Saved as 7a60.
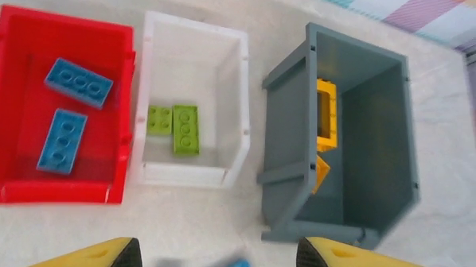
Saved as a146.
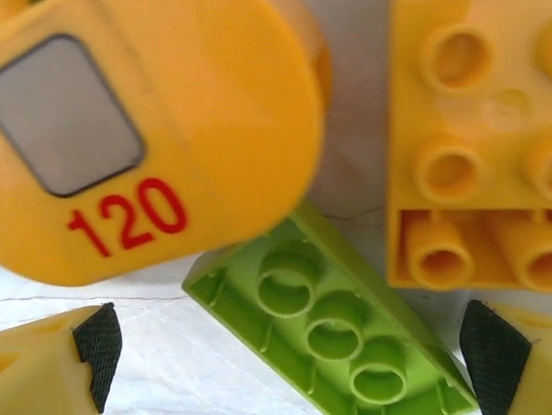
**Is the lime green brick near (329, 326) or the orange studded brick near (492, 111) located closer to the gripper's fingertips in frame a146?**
lime green brick

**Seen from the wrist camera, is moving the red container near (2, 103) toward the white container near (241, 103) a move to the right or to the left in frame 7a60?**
right

